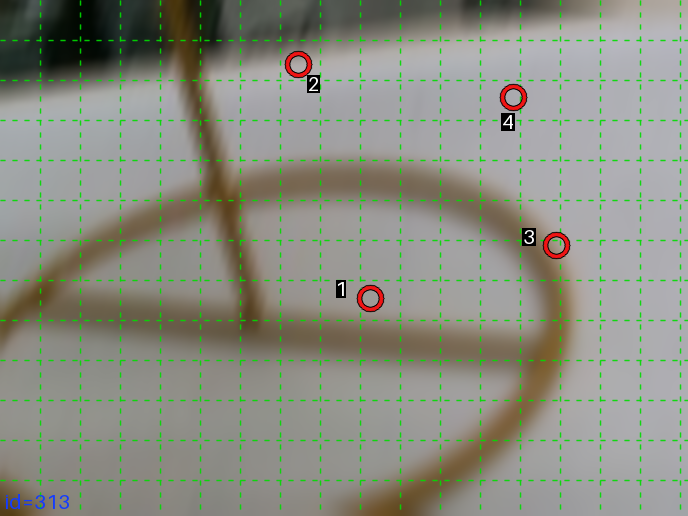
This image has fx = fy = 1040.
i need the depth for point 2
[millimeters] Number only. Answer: 435
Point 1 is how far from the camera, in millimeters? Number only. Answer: 277
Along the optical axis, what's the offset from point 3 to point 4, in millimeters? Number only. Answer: 84
